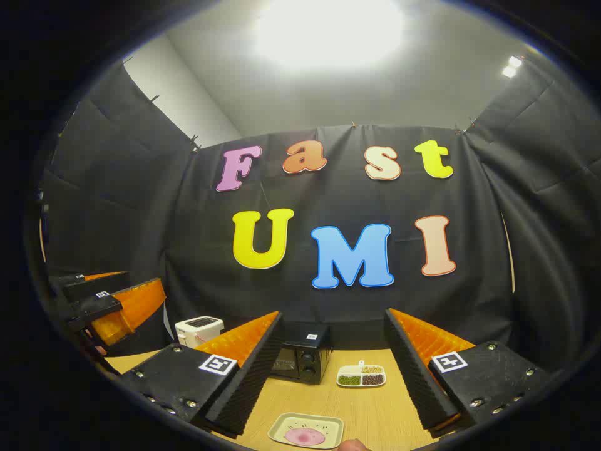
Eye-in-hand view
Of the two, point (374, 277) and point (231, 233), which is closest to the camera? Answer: point (374, 277)
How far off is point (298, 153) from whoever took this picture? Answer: 100.8 centimeters
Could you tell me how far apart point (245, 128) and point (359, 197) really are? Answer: 264.1 centimeters
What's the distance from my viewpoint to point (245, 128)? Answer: 265.6 centimeters
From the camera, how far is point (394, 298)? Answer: 66.2 centimeters
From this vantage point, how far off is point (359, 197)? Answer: 82.9 centimeters
